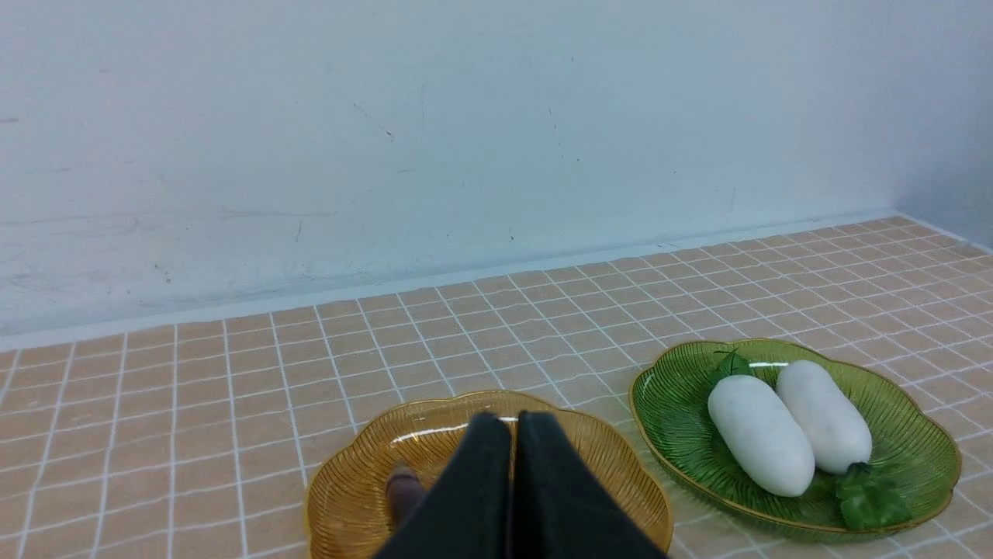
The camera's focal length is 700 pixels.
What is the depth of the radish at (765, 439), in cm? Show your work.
Actual span ≈ 11.3 cm
Edges: (721, 380), (804, 491)
Span in the image = √((804 − 721)² + (491 − 380)²) = 139 px
Depth = focal length × actual span / span in the image = 700 × 11.3 / 139 = 56.9 cm
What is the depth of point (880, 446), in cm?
61.5
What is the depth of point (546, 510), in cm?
8.4
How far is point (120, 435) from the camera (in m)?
0.598
